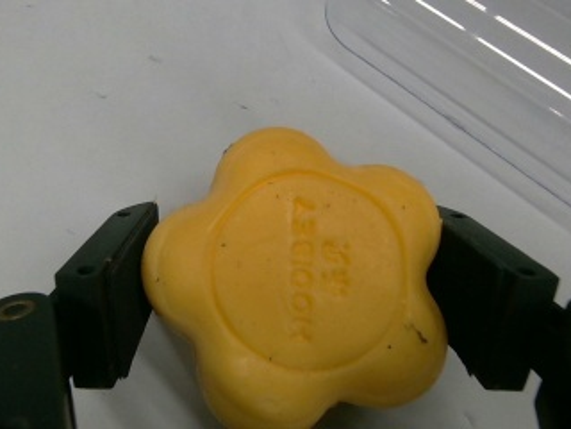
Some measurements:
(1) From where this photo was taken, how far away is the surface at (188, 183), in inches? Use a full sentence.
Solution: The surface at (188, 183) sits 4.5 inches from the camera.
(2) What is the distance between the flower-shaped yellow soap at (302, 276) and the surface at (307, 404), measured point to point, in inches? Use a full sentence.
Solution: Measured in 3D, the distance from the flower-shaped yellow soap at (302, 276) to the surface at (307, 404) is 0.8 inches.
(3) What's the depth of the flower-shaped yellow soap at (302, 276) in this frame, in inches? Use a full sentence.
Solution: From the lens, the flower-shaped yellow soap at (302, 276) is about 2.6 inches away.
